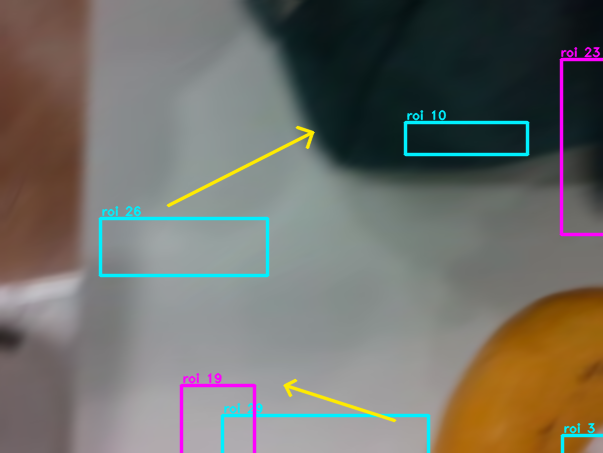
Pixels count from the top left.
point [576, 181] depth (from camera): 11 inches
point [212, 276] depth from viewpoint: 11 inches
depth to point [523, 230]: 10 inches
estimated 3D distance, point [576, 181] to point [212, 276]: 6 inches
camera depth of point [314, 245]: 11 inches
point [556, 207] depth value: 10 inches
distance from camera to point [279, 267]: 11 inches
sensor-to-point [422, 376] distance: 10 inches
